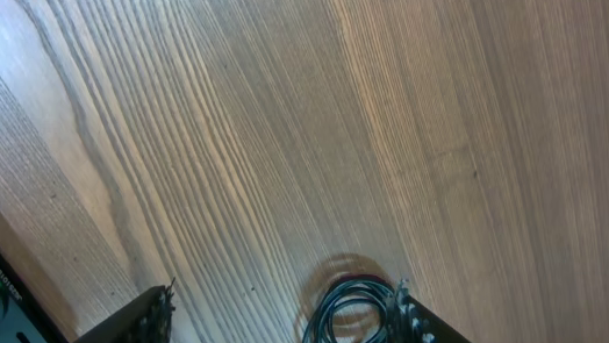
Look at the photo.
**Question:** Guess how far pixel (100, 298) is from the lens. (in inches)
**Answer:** Roughly 13.8 inches from the viewpoint.

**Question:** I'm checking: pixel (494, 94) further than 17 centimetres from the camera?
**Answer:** Yes.

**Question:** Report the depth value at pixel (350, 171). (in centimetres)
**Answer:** I'd estimate 38.4 centimetres.

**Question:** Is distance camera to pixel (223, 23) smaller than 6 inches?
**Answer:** No.

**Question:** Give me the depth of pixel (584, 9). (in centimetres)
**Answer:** Roughly 40.7 centimetres from the viewpoint.

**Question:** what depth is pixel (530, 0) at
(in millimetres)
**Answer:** Approximately 389 millimetres.

